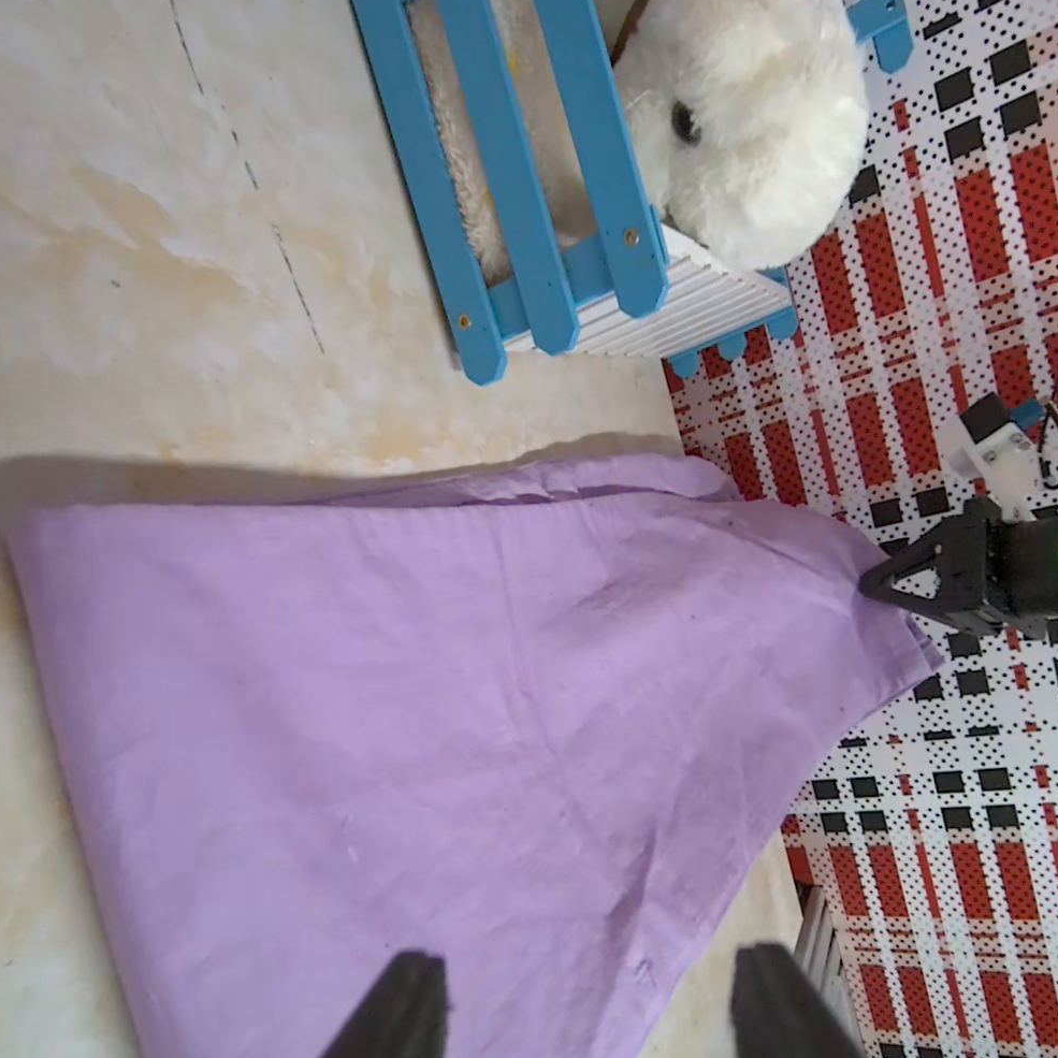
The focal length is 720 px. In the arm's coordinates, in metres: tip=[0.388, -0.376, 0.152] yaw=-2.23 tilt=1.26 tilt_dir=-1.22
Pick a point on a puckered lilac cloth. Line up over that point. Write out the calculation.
Puckered lilac cloth: at (461, 715)
Going straight down, the gripper lands at: (67, 985)
Error right in the image ≈ 0.112 m
Error up in the image ≈ 0.083 m
Image right, in the arm's axes = (cos(yaw), sin(yaw)) = (cos(-2.23), sin(-2.23)) = (-0.612, -0.790)
Image up, in the arm's axes = (-sin(yaw), cos(yaw)) = (0.790, -0.612)
Move = error right × image right + error up × image up = 0.112 × (-0.612, -0.790) + 0.083 × (0.790, -0.612) = (-0.003, -0.139) m
New position = tip + move = (0.388, -0.376) + (-0.003, -0.139) = (0.385, -0.515) m
Distance to move = √((-0.003)² + (-0.139)²) = 0.139 m
Lined up before the move (within 0.02 m)? 0.139 ≥ 0.02, so no
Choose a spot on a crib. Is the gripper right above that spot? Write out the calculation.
Crib: at (619, 295)
Going straight down, the gripper lands at: (67, 985)
Error right in the image ≈ 0.094 m
Error up in the image ≈ 0.225 m
Image right, in the arm's axes = (cos(yaw), sin(yaw)) = (cos(-2.23), sin(-2.23)) = (-0.612, -0.790)
Image up, in the arm's axes = (-sin(yaw), cos(yaw)) = (0.790, -0.612)
Move = error right × image right + error up × image up = 0.094 × (-0.612, -0.790) + 0.225 × (0.790, -0.612) = (0.120, -0.212) m
New position = tip + move = (0.388, -0.376) + (0.120, -0.212) = (0.508, -0.588) m
Distance to move = √(0.120² + (-0.212)²) = 0.244 m
Lined up (within 0.02 m)? 0.244 ≥ 0.02, so no
